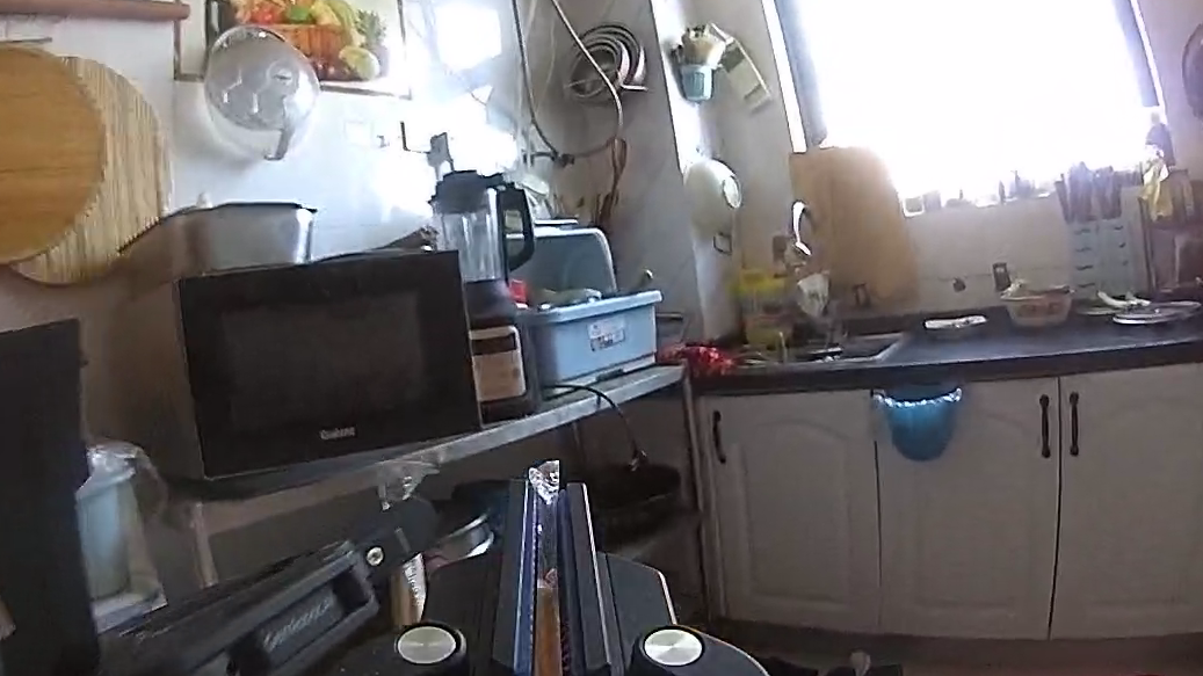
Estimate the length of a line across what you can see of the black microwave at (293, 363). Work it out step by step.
Physical size ≈ 25.4 cm
Edge pixels: (279, 266), (309, 463)
Apparent size = sqrt((309 - 279)^2 + (463 - 266)^2) = 199 px
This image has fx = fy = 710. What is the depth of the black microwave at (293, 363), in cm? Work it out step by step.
Distance from the camera = focal length * physical size / apparent size = 710 * 25.4 / 199 = 90.6 cm
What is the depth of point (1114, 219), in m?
1.375
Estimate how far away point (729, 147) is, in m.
2.082
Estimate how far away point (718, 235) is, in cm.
201.0
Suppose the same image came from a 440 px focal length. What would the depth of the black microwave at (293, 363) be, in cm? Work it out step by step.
Distance from the camera = focal length * physical size / apparent size = 440 * 25.4 / 199 = 56.2 cm
